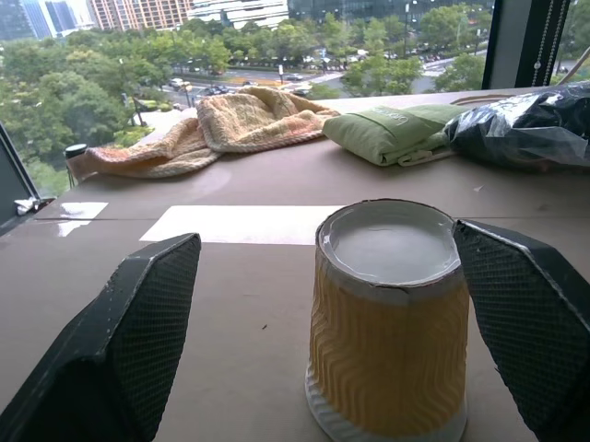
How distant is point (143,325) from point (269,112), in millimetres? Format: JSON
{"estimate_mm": 520}
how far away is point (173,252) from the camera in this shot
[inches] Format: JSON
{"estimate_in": 3.3}
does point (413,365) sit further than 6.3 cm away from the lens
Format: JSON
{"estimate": true}
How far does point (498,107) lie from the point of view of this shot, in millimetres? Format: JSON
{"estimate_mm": 359}
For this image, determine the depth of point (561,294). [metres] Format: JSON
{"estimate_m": 0.062}
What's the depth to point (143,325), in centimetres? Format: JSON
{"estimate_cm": 6.7}
